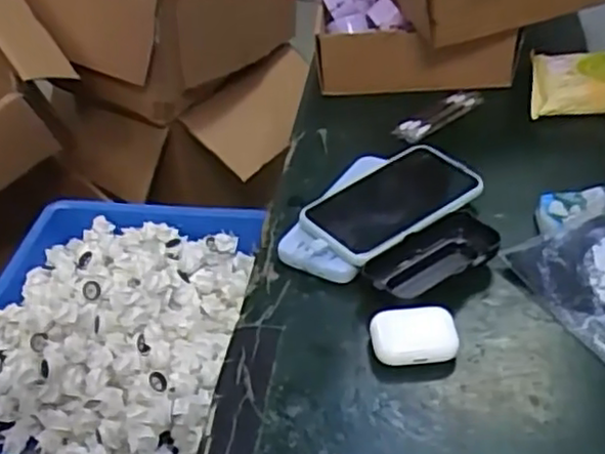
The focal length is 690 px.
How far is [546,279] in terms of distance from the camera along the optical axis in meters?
0.535

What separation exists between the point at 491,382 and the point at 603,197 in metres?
0.206

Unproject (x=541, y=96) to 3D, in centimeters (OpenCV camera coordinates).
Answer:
(23.1, -12.5, 71.1)

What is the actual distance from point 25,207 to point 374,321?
46.70 inches

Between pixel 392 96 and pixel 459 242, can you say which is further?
pixel 392 96

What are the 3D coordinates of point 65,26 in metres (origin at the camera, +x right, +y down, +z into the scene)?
(-0.454, -0.381, 1.332)

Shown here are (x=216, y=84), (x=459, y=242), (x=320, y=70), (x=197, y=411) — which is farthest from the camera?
(x=216, y=84)

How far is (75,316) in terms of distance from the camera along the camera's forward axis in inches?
29.64

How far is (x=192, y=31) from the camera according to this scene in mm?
1316

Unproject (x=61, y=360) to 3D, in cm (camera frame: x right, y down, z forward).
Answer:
(-26.3, 14.5, 72.9)

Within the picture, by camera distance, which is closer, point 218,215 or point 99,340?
point 99,340

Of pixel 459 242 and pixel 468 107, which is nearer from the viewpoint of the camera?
pixel 459 242

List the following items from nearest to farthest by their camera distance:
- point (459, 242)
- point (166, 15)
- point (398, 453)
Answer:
point (398, 453) < point (459, 242) < point (166, 15)

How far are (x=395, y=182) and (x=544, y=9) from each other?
24.5cm

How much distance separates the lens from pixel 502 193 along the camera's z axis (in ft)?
2.087

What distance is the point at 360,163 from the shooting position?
0.648 metres

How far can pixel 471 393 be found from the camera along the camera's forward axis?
47.0cm

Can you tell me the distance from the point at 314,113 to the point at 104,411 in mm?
393

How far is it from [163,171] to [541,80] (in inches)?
35.28

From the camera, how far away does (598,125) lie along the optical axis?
72.0cm

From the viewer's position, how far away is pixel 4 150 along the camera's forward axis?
1257 mm

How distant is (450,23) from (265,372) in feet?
1.350

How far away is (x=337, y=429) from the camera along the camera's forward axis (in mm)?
452
